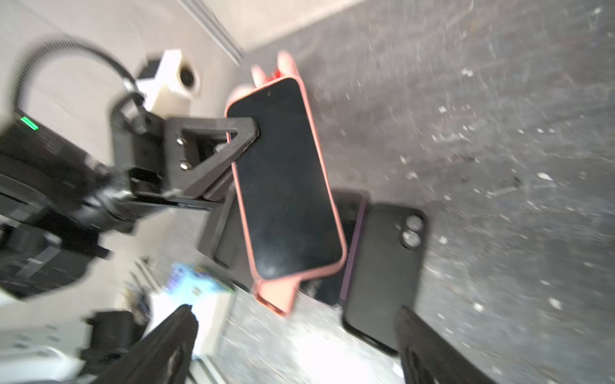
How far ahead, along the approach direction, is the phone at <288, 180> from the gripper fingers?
9.1 cm forward.
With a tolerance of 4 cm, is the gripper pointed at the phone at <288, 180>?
yes
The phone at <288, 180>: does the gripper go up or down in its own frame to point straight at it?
Up.
